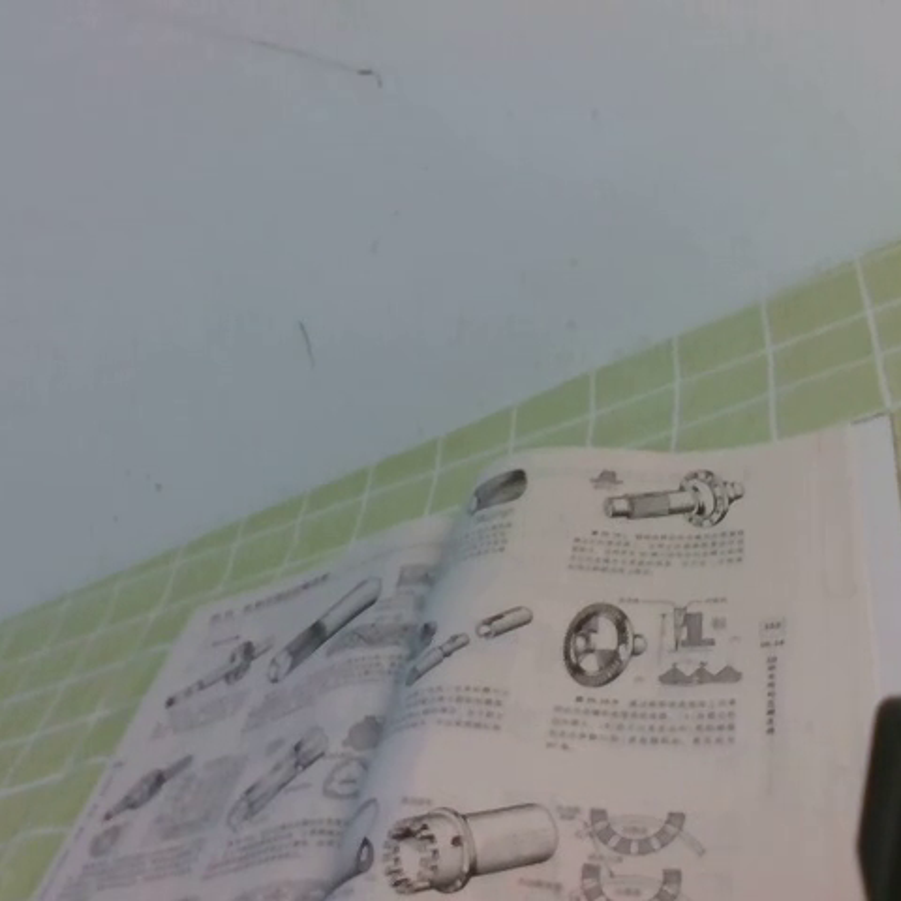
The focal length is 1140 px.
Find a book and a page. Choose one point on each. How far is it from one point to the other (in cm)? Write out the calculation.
Book: pixel (601, 684), depth ≈ 38.7 cm
Page: pixel (635, 704), depth ≈ 37.7 cm
Gap in the image plane ≈ 1.1 cm
Depth gap = 38.7 - 37.7 = 1.0 cm
Distance = sqrt(gap in the image plane^2 + depth gap^2) = sqrt(1.1^2 + 1.0^2) = 1.5 cm
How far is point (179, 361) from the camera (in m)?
0.60
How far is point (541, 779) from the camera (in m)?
0.36
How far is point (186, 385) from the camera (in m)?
0.61
